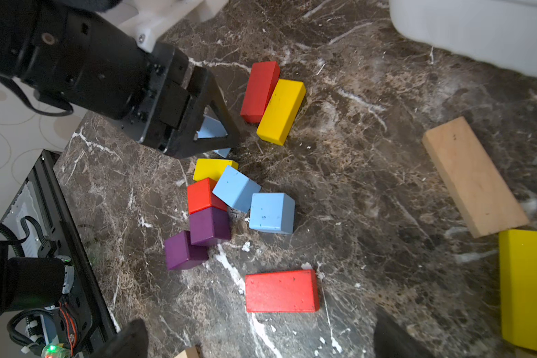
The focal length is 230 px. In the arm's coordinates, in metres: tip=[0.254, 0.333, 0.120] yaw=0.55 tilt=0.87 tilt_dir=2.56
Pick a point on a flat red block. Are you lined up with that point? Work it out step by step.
Flat red block: pixel (280, 291)
Going straight down, the gripper lands at: (315, 306)
Offset right in the image ≈ -0.028 m
Offset up in the image ≈ 0.009 m
Image right, in the arm's axes = (cos(yaw), sin(yaw)) = (cos(0.55), sin(0.55)) = (0.853, 0.523)
Image up, in the arm's axes = (-sin(yaw), cos(yaw)) = (-0.523, 0.853)
Move = offset right · image right + offset up · image up = -0.028 · (0.853, 0.523) + 0.009 · (-0.523, 0.853) = (-0.029, -0.007) m
Target = tip + move = (0.254, 0.333) + (-0.029, -0.007) = (0.225, 0.326) m
Distance to move = √((-0.029)² + (-0.007)²) = 0.030 m
Lined up (within 0.02 m)? 0.030 ≥ 0.02, so no
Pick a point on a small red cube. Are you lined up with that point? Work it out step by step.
Small red cube: pixel (202, 196)
Going straight down, the gripper lands at: (315, 306)
Offset right in the image ≈ -0.103 m
Offset up in the image ≈ 0.090 m
Image right, in the arm's axes = (cos(yaw), sin(yaw)) = (cos(0.55), sin(0.55)) = (0.853, 0.523)
Image up, in the arm's axes = (-sin(yaw), cos(yaw)) = (-0.523, 0.853)
Move = offset right · image right + offset up · image up = -0.103 · (0.853, 0.523) + 0.090 · (-0.523, 0.853) = (-0.135, 0.023) m
Target = tip + move = (0.254, 0.333) + (-0.135, 0.023) = (0.119, 0.356) m
Distance to move = √((-0.135)² + 0.023²) = 0.137 m
Lined up (within 0.02 m)? 0.137 ≥ 0.02, so no
